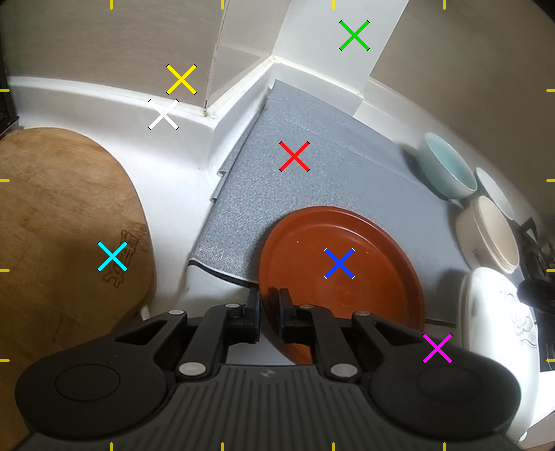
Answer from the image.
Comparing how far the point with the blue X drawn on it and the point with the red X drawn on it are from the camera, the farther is the point with the red X drawn on it.
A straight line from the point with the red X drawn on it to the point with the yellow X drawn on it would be fourteen centimetres long.
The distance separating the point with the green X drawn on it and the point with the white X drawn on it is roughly twenty-nine centimetres.
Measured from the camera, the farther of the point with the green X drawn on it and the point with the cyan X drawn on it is the point with the green X drawn on it.
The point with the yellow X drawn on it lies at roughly seventeen centimetres from the camera.
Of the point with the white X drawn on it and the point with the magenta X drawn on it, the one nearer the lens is the point with the magenta X drawn on it.
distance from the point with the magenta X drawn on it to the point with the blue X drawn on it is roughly fourteen centimetres
